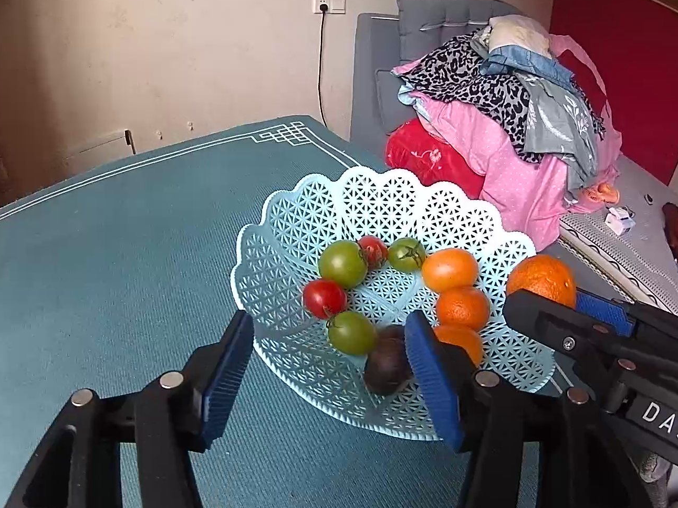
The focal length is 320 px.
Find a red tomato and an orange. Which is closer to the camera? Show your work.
Red tomato: pixel (325, 300), depth ≈ 20.1 cm
Orange: pixel (541, 274), depth ≈ 12.0 cm
Comparison: 12.0 < 20.1
Closer: orange
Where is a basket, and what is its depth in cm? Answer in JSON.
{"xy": [389, 205], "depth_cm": 27.3}
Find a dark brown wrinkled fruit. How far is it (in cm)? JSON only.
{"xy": [387, 373], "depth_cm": 16.5}
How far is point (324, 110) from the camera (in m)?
1.564
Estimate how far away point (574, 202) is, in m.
0.894
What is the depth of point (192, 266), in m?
0.251
